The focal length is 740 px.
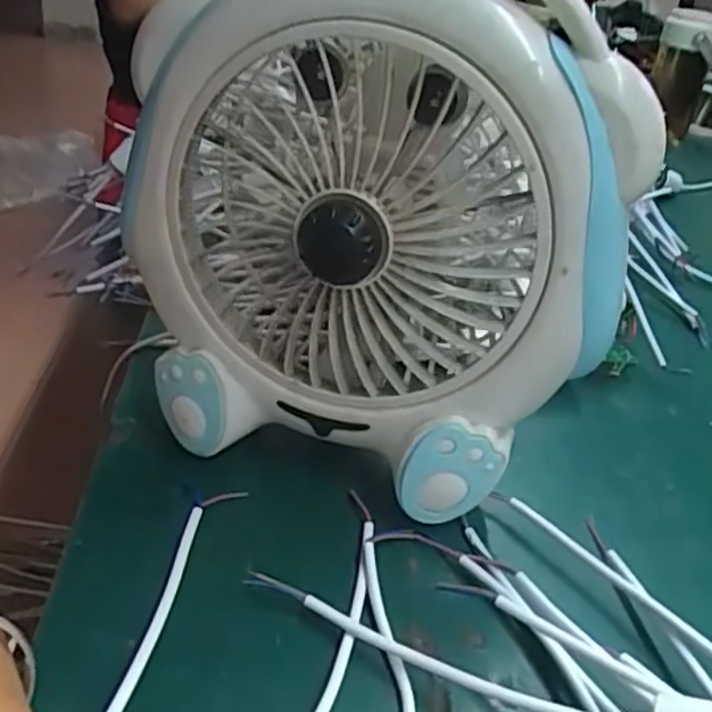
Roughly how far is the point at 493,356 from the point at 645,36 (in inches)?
49.43

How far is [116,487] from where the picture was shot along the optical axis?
0.392 metres

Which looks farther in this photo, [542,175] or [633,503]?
[633,503]

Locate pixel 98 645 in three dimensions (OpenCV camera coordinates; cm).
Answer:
(-10.7, 12.0, 31.8)

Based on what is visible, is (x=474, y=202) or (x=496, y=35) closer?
(x=496, y=35)

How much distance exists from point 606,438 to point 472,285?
187 mm

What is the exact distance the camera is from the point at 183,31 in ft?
1.059

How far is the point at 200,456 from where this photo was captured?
1.348 feet

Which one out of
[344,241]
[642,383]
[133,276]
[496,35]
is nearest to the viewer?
[496,35]

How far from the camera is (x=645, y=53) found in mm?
1351

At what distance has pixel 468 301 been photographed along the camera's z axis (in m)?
0.344

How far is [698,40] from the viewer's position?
3.332 feet

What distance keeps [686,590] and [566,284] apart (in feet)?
0.558

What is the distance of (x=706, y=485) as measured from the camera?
436 millimetres

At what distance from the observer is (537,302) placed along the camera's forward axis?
33.2cm

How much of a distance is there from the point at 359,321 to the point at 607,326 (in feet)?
0.385

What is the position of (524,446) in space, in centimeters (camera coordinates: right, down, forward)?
(10.9, 5.8, 47.9)

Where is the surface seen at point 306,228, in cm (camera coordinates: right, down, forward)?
(-2.2, -5.7, 32.8)

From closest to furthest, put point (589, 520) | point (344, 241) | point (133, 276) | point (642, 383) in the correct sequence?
point (344, 241), point (589, 520), point (642, 383), point (133, 276)

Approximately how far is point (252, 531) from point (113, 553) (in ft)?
0.218

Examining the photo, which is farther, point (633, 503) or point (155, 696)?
point (633, 503)

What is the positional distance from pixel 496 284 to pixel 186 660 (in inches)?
8.22

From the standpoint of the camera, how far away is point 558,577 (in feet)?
1.241
